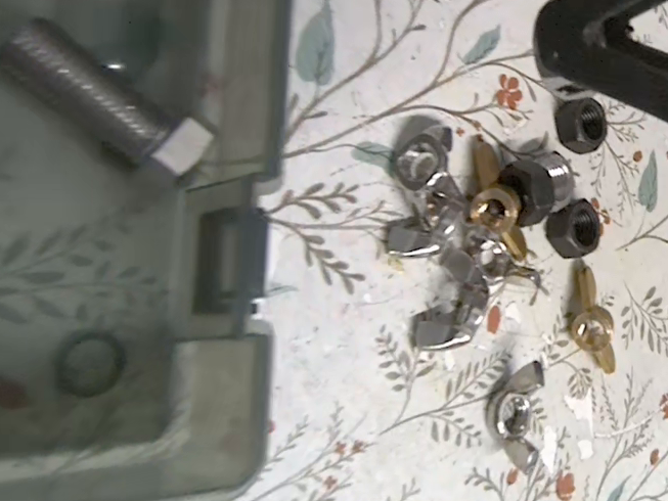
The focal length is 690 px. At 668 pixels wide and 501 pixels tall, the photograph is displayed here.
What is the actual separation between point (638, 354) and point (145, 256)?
0.231 meters

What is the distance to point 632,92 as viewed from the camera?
156mm

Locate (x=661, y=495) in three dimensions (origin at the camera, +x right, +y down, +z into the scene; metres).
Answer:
(0.163, 0.120, 0.334)

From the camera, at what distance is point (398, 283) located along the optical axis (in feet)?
0.879

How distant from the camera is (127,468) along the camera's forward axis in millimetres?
225

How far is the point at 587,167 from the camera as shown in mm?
323

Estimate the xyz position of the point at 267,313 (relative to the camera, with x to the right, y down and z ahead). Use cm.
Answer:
(-1.8, 1.8, 24.5)

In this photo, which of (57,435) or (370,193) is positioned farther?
(370,193)

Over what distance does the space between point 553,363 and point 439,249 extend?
0.269 ft

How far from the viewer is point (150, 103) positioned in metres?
0.215

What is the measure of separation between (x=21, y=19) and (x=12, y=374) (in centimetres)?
8.6

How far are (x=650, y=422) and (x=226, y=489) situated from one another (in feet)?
0.770

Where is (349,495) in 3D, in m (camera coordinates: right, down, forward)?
(0.008, 0.076, 0.255)

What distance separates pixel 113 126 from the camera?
211 millimetres

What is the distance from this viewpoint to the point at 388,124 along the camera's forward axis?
0.270 m

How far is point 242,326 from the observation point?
192 mm

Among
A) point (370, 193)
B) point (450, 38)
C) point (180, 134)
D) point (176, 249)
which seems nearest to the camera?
point (180, 134)

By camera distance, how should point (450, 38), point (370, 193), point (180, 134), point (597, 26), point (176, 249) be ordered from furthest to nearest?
point (450, 38), point (370, 193), point (176, 249), point (180, 134), point (597, 26)

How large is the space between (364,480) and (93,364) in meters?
0.093

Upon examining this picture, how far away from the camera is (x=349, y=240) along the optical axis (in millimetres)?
259

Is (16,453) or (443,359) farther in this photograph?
(443,359)

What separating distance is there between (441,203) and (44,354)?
0.124 m

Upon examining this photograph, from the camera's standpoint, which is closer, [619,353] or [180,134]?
[180,134]
